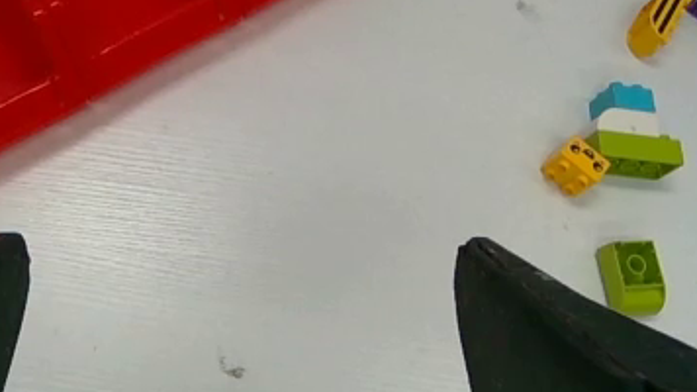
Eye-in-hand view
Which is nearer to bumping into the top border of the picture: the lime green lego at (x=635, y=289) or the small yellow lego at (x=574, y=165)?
The small yellow lego.

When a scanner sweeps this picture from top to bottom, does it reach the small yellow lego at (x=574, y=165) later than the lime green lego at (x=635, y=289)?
No.

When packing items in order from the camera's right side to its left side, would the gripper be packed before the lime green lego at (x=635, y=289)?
No.

